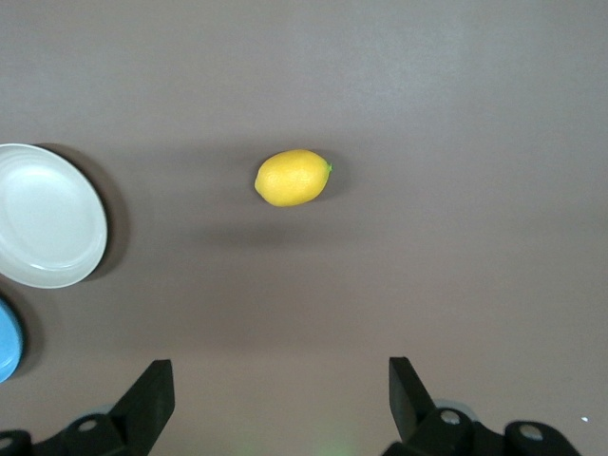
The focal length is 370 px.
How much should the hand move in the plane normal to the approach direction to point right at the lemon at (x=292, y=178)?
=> 0.2 centimeters left, then 8.8 centimeters up
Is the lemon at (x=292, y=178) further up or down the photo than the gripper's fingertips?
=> up
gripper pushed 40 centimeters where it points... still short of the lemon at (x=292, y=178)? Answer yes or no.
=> no
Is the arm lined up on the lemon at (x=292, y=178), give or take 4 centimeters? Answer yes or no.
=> no
